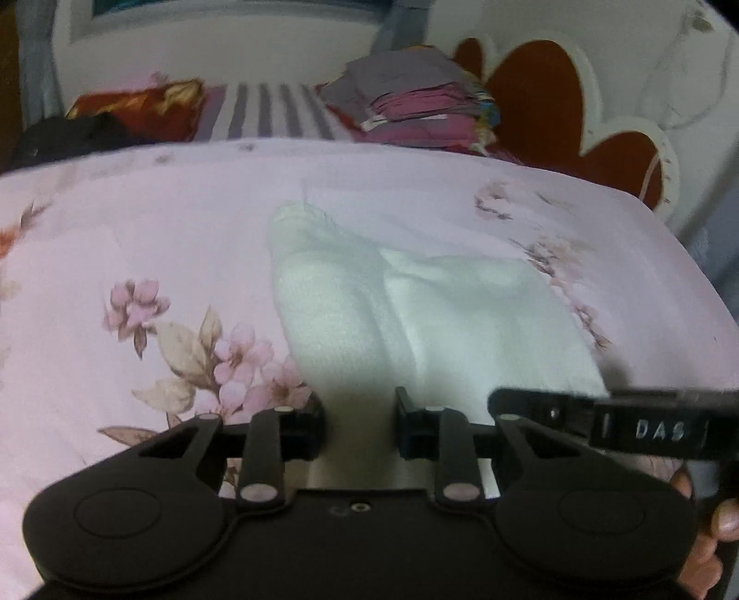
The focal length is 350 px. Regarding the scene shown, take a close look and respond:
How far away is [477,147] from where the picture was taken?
1.136 meters

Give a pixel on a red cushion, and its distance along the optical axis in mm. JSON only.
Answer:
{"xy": [138, 106], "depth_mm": 814}

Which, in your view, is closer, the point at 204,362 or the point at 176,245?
the point at 204,362

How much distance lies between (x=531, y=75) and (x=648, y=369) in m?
1.297

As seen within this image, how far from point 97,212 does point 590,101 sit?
1.326 m

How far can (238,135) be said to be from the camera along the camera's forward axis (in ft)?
3.120

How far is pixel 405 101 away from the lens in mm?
1069

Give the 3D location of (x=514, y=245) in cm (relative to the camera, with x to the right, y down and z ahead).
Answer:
(16.9, -7.6, 35.2)

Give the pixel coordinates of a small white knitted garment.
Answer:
[416,313]

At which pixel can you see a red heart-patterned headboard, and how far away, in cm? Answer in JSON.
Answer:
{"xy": [545, 92], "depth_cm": 97.3}

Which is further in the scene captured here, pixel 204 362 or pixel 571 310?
pixel 571 310

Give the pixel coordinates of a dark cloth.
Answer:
(69,138)

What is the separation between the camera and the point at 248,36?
1.169m

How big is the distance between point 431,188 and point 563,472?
1.209 ft

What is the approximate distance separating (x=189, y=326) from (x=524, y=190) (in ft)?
1.544

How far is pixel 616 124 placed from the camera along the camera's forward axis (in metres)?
0.744

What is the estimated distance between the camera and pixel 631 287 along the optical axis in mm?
366

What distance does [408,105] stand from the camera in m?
1.068

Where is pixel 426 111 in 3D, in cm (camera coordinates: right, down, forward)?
(22.7, -72.7, 107.1)

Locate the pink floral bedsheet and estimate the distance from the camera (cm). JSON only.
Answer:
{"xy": [138, 240], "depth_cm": 23.6}

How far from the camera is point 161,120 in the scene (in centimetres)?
77.4

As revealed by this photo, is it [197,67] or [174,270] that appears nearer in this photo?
[174,270]
